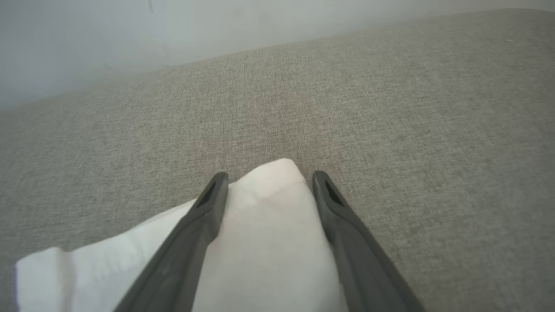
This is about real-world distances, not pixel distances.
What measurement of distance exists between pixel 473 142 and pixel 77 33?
1.313ft

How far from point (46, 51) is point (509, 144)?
46.5 cm

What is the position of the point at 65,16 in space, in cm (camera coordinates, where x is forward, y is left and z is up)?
(21.6, 23.1, 15.3)

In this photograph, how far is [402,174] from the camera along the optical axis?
0.123 meters

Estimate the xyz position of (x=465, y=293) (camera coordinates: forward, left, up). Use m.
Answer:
(0.091, -0.087, -0.063)

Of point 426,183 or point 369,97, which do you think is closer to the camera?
point 426,183

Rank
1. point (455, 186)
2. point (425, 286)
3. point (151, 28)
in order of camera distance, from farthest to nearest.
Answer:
point (151, 28)
point (455, 186)
point (425, 286)

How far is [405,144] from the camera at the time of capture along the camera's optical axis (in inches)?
5.36

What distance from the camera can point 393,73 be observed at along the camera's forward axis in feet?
0.581

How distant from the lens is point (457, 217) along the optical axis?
0.110m

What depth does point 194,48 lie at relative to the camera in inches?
10.99

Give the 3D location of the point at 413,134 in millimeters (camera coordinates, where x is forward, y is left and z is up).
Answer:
(141, -93, 13)

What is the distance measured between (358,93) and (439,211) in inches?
3.71

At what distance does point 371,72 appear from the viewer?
0.577ft

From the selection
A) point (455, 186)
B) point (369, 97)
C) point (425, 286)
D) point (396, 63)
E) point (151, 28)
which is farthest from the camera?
point (151, 28)

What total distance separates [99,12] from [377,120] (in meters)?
0.307

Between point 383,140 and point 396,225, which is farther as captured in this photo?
point 383,140

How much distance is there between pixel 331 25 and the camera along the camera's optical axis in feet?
0.955

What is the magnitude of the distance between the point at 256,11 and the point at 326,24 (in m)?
0.098

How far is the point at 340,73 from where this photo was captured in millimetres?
170

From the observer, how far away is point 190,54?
0.935ft

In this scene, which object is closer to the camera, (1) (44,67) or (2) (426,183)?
(2) (426,183)

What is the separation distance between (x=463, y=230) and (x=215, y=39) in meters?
0.311
